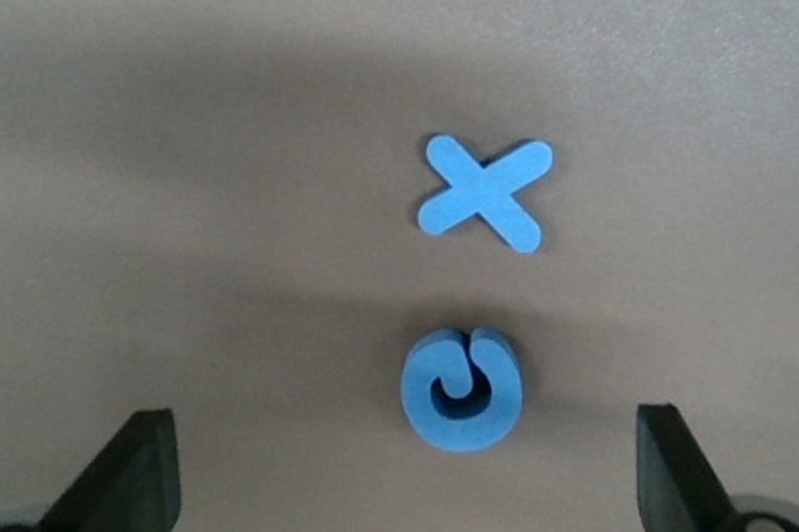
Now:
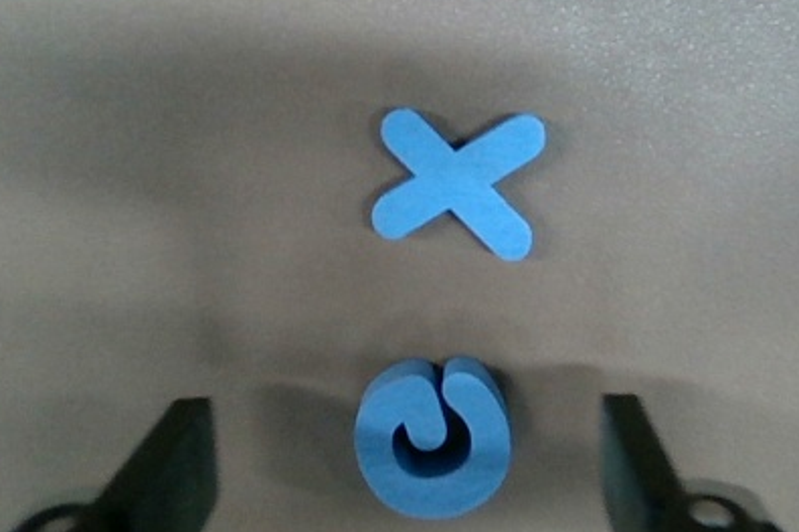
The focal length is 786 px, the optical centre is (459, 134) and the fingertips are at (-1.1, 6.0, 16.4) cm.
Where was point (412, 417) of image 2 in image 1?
[446, 373]
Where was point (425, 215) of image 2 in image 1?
[459, 217]
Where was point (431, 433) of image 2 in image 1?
[461, 385]
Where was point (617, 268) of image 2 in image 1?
[609, 259]
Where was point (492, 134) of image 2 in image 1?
[511, 156]
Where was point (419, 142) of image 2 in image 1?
[456, 161]
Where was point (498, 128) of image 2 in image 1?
[516, 151]
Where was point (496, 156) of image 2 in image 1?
[514, 172]
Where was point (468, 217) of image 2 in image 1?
[492, 219]
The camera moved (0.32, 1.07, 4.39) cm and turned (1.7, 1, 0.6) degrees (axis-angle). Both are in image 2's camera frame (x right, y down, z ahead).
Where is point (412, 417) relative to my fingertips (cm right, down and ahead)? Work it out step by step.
In image 1: (446, 373)
Lens distortion: small
With the camera's turn undone = (446, 373) rotated by (-1.7, -1, -0.6) degrees = (435, 399)
Shift in x = 435 - 412 = 23 px
Pixels from centre = 435 - 459 = -24 px
Depth = (focal length × move right - pixels from centre × move ahead) / shift = (786 × 0.32 - (-24) × 4.39) / 23 = (251.52 - (-105.36)) / 23 = 356.88 / 23 = 15.5 cm
Right of the camera = (x - centre x) × depth / focal length = (412 - 459) × 15.5 / 786 = -0.9 cm
Down from the camera = (y - centre y) × depth / focal length = (417 - 134) × 15.5 / 786 = 5.6 cm
From the fingertips = (right, down, depth) - fingertips = (-0.9, 5.6, 15.5) - (-1.1, 6.0, 16.4) = (0.2, -0.4, -0.9) cm
Between the fingers? yes
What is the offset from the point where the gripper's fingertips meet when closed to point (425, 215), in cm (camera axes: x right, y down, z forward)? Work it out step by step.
In image 1: (459, 217)
Lens distortion: small
With the camera's turn undone = (459, 217) rotated by (-1.7, -1, -0.6) degrees = (446, 241)
Shift in y = 241 - 215 = 26 px
Pixels from centre = 241 - 134 = 107 px
Depth = (focal length × move down - pixels from centre × move ahead) / shift = (786 × 1.07 - 107 × 4.39) / 26 = (841.02 - 469.73) / 26 = 371.29 / 26 = 14.3 cm
Right of the camera = (x - centre x) × depth / focal length = (425 - 459) × 14.3 / 786 = -0.6 cm
Down from the camera = (y - centre y) × depth / focal length = (215 - 134) × 14.3 / 786 = 1.5 cm
From the fingertips = (right, down, depth) - fingertips = (-0.6, 1.5, 14.3) - (-1.1, 6.0, 16.4) = (0.5, -4.5, -2.1) cm
Between the fingers? no
